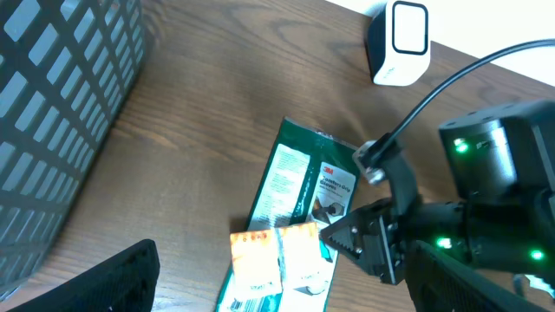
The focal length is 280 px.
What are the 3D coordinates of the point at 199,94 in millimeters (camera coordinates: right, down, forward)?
(-119, -91, 414)

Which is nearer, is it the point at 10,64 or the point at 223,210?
the point at 10,64

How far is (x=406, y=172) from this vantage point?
276 mm

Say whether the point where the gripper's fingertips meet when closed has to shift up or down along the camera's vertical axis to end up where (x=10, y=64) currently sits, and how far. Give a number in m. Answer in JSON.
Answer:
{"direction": "up", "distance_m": 0.087}

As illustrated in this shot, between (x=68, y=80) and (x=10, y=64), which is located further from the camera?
(x=68, y=80)

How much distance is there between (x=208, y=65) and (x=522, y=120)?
15.16 inches

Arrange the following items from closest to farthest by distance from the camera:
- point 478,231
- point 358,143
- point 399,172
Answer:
1. point 478,231
2. point 399,172
3. point 358,143

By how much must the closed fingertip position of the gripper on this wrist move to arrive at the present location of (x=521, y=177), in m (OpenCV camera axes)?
(0.161, -0.020, 0.090)

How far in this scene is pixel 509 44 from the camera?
0.559 m

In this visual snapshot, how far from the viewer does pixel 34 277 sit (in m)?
0.305

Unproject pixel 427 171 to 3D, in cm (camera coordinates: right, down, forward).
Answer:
(25.4, 2.5, 48.2)

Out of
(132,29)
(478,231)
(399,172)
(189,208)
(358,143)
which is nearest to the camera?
(478,231)

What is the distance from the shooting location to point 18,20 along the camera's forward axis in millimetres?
155

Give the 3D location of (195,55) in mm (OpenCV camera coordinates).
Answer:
(-130, -155, 430)

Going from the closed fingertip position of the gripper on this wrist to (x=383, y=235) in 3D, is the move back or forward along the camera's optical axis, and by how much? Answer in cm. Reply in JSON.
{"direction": "forward", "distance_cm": 15.3}

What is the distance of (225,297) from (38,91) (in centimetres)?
28.6

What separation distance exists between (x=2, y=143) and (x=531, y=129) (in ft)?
1.084

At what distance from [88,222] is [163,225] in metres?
0.085

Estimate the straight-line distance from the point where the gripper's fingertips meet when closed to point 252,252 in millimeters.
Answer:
255

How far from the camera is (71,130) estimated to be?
25.7cm

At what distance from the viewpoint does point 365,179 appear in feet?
1.455

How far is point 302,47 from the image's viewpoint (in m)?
0.487

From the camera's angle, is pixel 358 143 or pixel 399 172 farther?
pixel 358 143

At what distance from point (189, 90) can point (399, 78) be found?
35.4 cm

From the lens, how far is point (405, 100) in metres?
0.513

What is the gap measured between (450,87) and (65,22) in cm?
60.7

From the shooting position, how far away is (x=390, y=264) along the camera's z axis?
0.806ft
